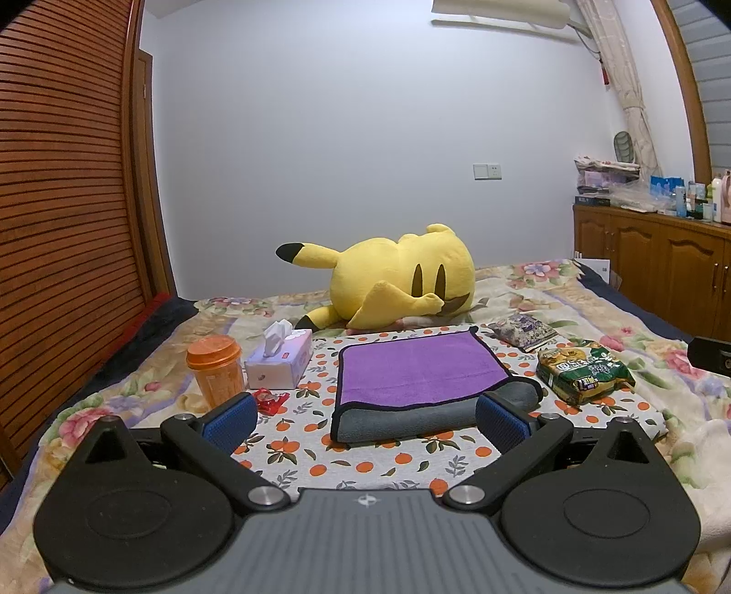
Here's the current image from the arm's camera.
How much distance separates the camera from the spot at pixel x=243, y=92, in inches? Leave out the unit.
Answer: 63.0
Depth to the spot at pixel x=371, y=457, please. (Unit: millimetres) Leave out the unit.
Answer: 403
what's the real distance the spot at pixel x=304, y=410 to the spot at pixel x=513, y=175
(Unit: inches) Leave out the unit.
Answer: 74.0
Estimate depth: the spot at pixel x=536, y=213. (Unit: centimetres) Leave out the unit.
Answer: 185.6
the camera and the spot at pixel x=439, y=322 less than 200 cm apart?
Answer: yes
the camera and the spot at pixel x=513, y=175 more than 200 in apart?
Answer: no
